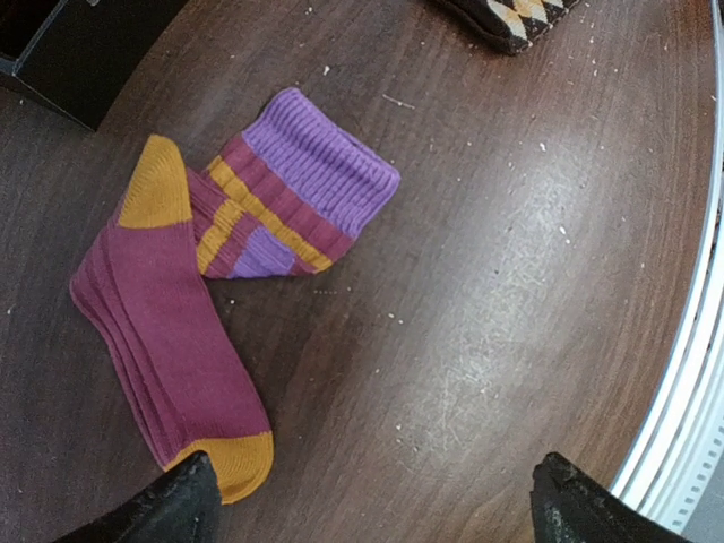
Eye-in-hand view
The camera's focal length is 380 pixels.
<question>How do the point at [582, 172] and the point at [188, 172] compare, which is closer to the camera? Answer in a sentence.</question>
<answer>For the point at [582, 172] versus the point at [188, 172], closer to the camera is the point at [188, 172].</answer>
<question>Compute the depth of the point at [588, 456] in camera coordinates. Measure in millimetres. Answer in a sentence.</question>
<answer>In this image, the depth of the point at [588, 456] is roughly 201 millimetres.</answer>
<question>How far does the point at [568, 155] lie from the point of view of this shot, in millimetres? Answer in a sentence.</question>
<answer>The z-distance from the camera to the point at [568, 155] is 201 millimetres.</answer>
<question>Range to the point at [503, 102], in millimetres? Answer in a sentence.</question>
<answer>The camera depth at the point at [503, 102] is 197 millimetres.</answer>
